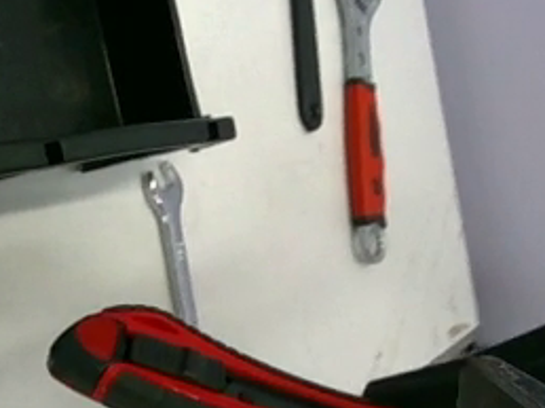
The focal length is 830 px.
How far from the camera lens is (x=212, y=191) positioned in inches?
18.16

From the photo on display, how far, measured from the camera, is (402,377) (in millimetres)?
289

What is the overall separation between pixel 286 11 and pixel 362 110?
0.300 ft

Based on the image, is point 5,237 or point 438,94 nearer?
point 5,237

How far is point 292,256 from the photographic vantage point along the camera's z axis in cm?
51.8

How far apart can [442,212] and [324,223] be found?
203mm

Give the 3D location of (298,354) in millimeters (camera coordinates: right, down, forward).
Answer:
(16, 94, 509)

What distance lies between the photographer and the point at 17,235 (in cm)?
34.5

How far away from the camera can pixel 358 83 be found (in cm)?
60.2

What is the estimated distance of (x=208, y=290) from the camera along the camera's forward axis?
0.445 metres

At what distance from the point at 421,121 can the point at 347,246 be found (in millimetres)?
182

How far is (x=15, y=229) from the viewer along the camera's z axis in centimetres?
34.5

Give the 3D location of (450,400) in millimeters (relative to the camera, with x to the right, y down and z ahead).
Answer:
(61, 67, 279)

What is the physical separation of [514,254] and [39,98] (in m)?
0.542

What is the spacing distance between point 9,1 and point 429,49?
18.26 inches

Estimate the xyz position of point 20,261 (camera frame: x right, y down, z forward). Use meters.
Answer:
(-0.107, 0.024, 0.344)

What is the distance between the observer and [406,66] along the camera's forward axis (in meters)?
0.703

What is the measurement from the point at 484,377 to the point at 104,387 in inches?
5.57

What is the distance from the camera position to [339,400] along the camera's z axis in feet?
0.901
